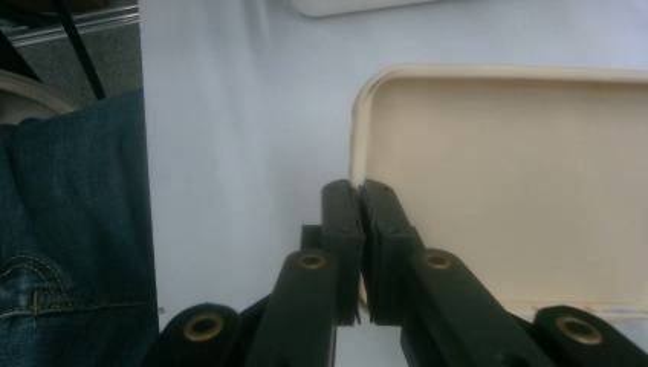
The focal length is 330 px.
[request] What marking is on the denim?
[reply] The denim has visible lines of lighter stitching, including a curved seam.
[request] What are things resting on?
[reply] They are resting on a flat, white surface that looks like a covered tabletop.
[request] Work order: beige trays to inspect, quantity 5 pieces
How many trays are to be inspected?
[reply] 5 pieces
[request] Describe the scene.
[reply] A dark gripper with brass-coloured round fittings is closed at the left edge of a shallow beige tray-like object on a white surface. Part of another pale object shows at the top. At the left, someone's denim-covered leg is visible beside the surface.
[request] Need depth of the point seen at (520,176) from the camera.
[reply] roughly 128 mm
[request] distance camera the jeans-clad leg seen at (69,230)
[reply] roughly 219 mm
